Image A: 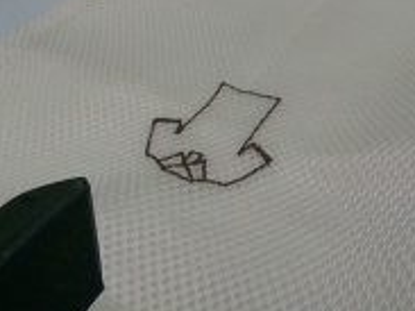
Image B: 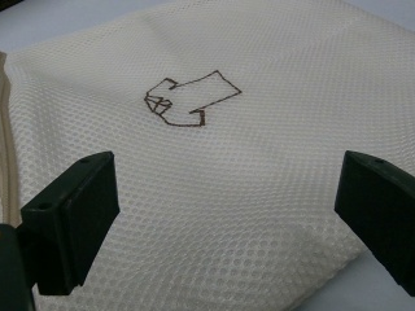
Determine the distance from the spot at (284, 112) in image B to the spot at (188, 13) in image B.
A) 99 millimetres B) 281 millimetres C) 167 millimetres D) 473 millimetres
C
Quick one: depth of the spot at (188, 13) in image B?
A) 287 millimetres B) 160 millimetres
A
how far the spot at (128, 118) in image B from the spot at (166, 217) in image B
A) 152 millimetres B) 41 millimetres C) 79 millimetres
C
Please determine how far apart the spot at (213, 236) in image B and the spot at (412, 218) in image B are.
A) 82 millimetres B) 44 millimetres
A
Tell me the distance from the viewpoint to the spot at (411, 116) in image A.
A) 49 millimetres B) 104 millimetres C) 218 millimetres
C
